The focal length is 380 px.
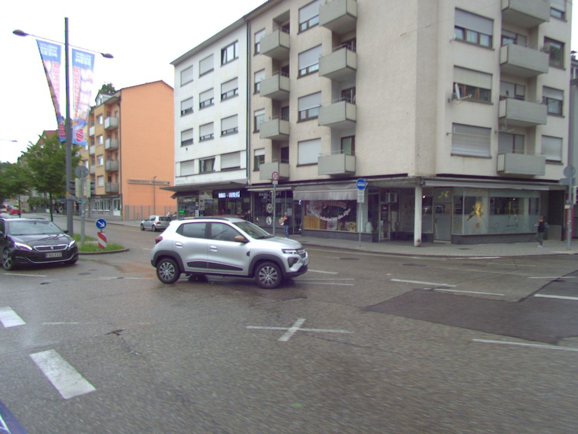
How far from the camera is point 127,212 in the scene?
169 feet

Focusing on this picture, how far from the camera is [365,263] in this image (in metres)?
12.9

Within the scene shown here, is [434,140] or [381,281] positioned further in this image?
[434,140]

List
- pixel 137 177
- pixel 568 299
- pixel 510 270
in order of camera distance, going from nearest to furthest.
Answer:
pixel 568 299
pixel 510 270
pixel 137 177

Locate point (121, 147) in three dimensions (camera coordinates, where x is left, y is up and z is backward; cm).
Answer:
(2263, 915, -5090)

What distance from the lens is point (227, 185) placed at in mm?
29013

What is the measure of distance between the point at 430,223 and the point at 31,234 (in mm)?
19197

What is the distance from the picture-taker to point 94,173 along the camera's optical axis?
56.4m

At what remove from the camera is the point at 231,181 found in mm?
31231

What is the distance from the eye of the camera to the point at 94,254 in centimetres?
1472

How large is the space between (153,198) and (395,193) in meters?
39.5

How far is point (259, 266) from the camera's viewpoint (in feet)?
25.9

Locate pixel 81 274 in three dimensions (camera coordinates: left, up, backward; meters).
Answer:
(5.61, -1.51, -10.17)

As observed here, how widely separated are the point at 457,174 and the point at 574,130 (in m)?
10.8

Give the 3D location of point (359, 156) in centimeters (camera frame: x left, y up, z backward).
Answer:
(-404, 336, -2144)

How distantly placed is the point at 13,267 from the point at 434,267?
12.5m

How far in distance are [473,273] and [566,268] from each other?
4.32 meters

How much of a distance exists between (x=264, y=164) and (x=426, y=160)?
485 inches

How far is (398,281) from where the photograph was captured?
915cm

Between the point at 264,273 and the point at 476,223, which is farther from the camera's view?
the point at 476,223

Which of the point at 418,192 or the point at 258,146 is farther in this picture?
the point at 258,146

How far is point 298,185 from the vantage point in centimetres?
2478

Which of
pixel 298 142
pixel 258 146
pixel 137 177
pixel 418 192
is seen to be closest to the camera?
pixel 418 192
